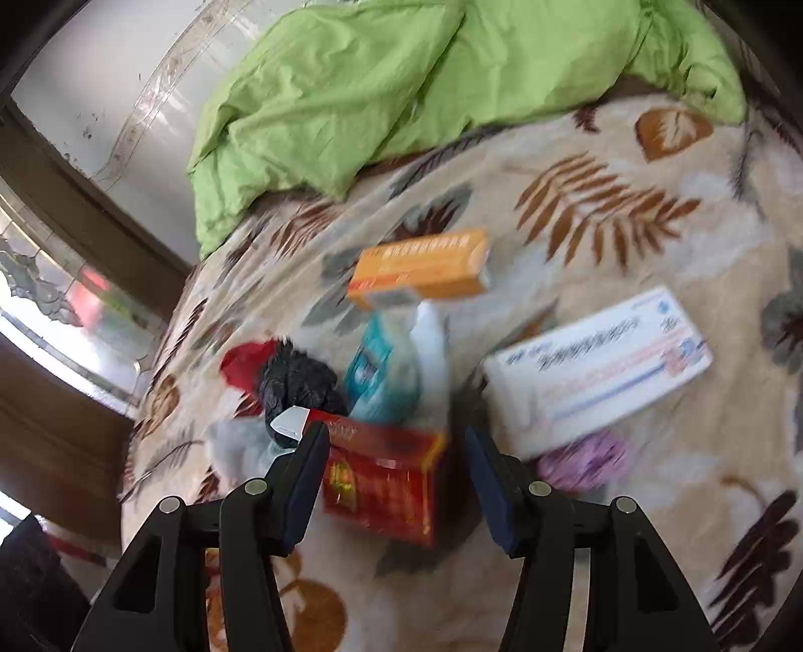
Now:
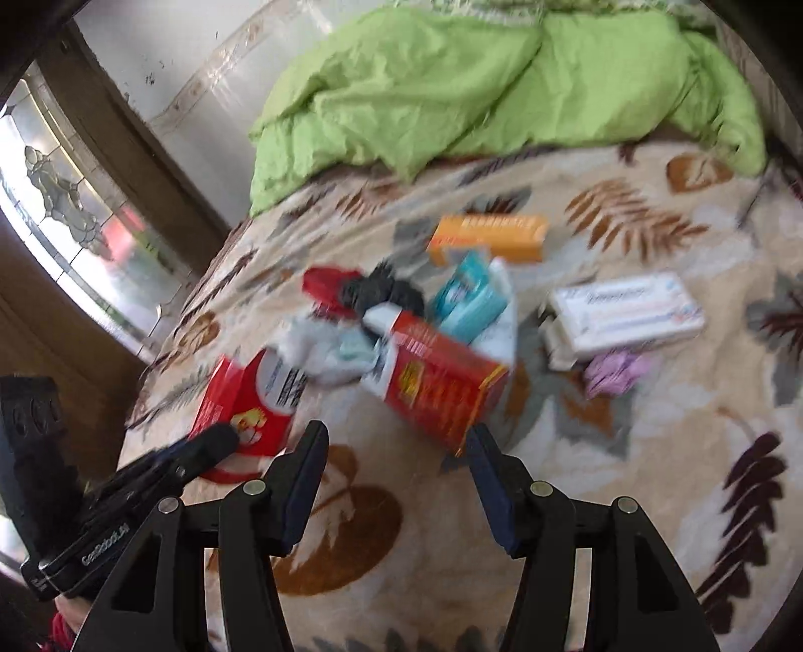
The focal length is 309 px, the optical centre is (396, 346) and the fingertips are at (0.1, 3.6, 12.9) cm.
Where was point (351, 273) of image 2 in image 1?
[267, 346]
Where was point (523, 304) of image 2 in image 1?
[462, 358]
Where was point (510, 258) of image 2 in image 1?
[441, 295]
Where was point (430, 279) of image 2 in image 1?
[355, 331]
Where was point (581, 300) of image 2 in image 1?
[527, 368]
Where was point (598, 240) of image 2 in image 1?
[559, 248]
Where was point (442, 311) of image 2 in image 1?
[352, 397]
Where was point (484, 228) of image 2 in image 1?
[408, 259]
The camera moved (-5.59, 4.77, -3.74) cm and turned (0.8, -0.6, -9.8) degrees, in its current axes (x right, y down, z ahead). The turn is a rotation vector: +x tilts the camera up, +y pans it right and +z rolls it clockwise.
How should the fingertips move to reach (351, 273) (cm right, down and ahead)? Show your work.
Match in image 1: (267, 346)
Lens distortion: small
Without the rotation = (267, 346) rotated by (-0.8, 0.6, 9.8) degrees = (272, 329)
Disparity in x = 272 − 351 = -79 px
Pixels from centre = 272 − 396 = -124 px
Depth = (focal length × move right − pixels from centre × move ahead) / disparity = (309 × (-5.59) − (-124) × (-3.74)) / (-79) = (-1727.31 − 463.76) / (-79) = -2191.07 / (-79) = 27.7 cm
Right of the camera ≈ -4.2 cm
Down from the camera ≈ -6.7 cm
From the fingertips = (right, down, depth) − fingertips = (-4.2, -6.7, 27.7) − (0.1, 3.6, 12.9) = (-4.3, -10.3, 14.8) cm
Would closing now pinch that exact spot? no
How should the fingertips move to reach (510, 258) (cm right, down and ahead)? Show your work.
Match in image 1: (441, 295)
Lens distortion: too large to triangulate
Depth ≈ 23.2 cm
Right of the camera ≈ 9.3 cm
Down from the camera ≈ -7.2 cm
From the fingertips = (right, down, depth) − fingertips = (9.3, -7.2, 23.2) − (0.1, 3.6, 12.9) = (9.2, -10.8, 10.3) cm
Would closing now pinch that exact spot? no
